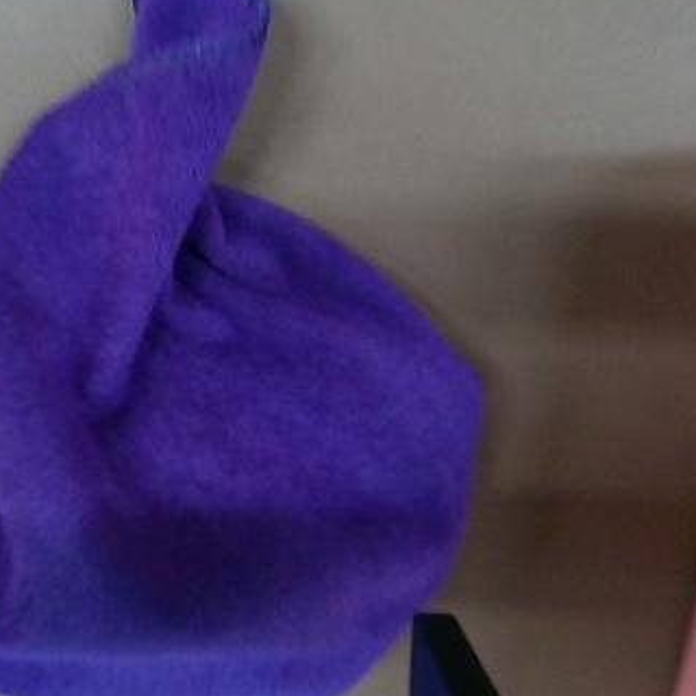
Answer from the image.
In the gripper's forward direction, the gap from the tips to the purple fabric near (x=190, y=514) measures 0.055 m.
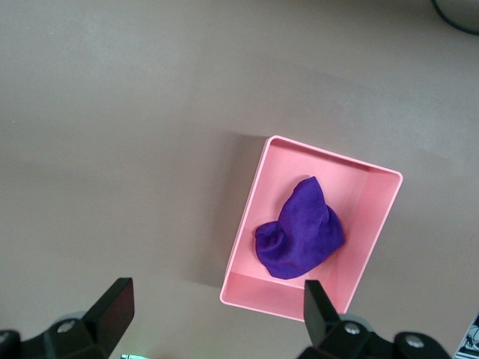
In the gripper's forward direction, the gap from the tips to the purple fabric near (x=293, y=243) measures 0.408 m.
